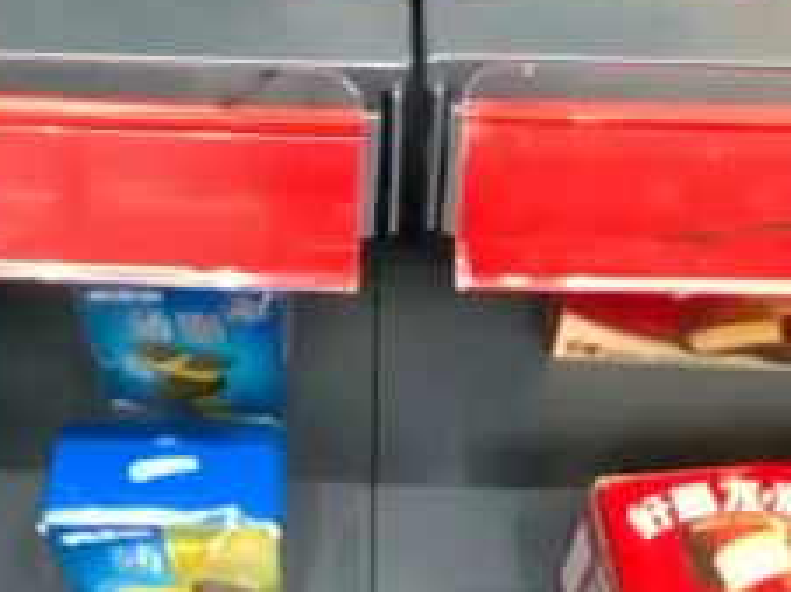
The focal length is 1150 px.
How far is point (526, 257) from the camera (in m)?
0.237
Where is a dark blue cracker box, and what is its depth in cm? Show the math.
Pixel: (169, 492)
Endpoints: (40, 522), (281, 529)
Size in pixels = √((281 − 40)² + (529 − 522)²) = 241 px
Physical size ≈ 10.1 cm
Distance = focal length × physical size ÷ size in pixels = 1150 × 10.1 ÷ 241 = 48.2 cm
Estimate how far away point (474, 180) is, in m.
0.232
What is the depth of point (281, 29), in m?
0.239
